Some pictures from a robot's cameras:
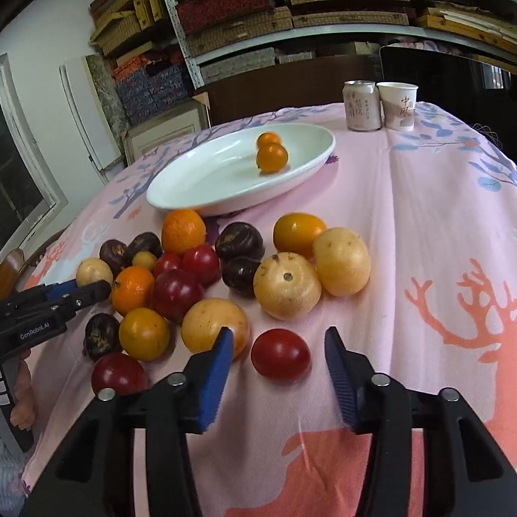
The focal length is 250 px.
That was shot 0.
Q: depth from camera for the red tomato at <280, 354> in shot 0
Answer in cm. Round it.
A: Roughly 12cm.
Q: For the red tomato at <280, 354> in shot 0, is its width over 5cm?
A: No.
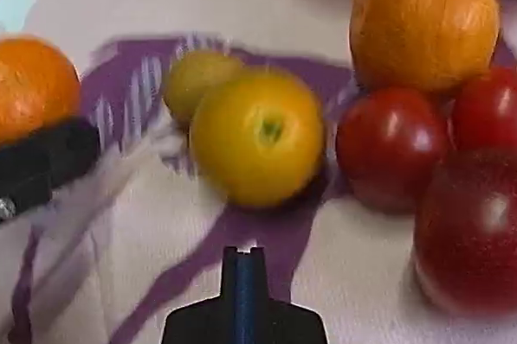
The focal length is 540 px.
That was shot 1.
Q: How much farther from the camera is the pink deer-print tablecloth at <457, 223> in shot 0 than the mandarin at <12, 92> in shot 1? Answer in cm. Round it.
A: 3cm.
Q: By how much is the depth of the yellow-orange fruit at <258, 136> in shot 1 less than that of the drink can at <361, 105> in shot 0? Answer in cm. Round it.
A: 19cm.
